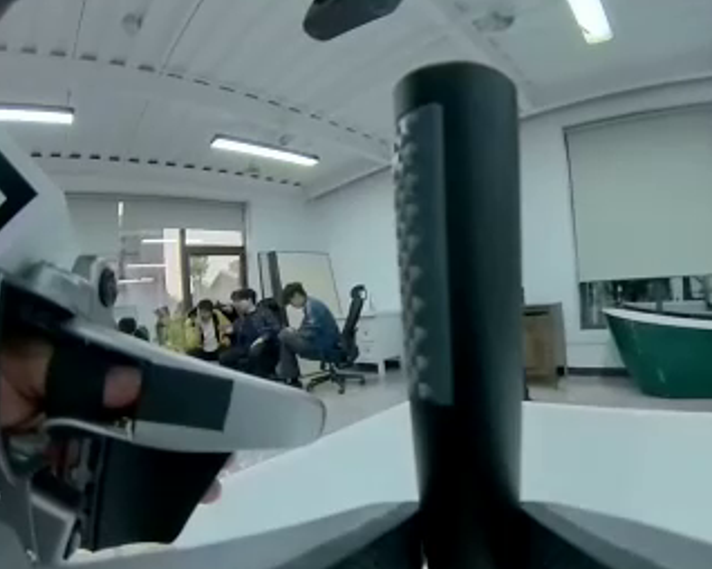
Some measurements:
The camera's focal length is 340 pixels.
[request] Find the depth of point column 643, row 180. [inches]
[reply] 87.7 in.
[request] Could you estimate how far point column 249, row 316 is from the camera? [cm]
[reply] 388.6 cm.
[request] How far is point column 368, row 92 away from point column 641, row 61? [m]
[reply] 2.426 m.
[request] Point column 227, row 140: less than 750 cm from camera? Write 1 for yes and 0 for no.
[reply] 1
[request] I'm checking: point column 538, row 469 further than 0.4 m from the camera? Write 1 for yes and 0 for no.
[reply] 1
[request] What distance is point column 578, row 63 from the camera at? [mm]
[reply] 2240 mm.
